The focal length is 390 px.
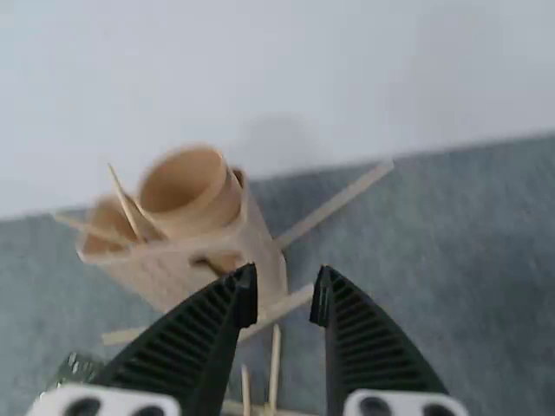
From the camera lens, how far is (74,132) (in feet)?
1.659

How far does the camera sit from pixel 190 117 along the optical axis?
0.490 meters

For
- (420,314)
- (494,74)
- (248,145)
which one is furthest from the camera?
(248,145)

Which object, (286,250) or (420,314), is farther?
(286,250)

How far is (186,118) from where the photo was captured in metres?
0.490

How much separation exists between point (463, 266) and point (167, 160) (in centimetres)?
30.5

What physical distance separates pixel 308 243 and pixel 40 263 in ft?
1.248

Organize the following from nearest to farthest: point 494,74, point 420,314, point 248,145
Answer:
1. point 420,314
2. point 494,74
3. point 248,145

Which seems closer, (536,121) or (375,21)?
(375,21)

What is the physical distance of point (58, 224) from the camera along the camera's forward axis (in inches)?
23.25

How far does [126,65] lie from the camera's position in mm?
436

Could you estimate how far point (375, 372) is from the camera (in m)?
0.086

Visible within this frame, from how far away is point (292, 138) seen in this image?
20.29 inches

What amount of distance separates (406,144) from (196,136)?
0.910 feet

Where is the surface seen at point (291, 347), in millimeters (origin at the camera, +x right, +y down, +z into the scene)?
(6, 138, 390)

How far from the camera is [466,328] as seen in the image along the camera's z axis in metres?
0.362

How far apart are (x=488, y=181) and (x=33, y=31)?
0.525 metres

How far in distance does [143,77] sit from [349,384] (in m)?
0.445

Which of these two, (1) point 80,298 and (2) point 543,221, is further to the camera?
(1) point 80,298

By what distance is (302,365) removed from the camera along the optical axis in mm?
378

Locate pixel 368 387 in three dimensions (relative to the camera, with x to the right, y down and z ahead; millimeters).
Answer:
(17, 37, 82)

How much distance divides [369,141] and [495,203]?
0.168 meters

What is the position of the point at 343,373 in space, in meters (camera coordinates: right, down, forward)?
(0.013, 0.036, 0.086)
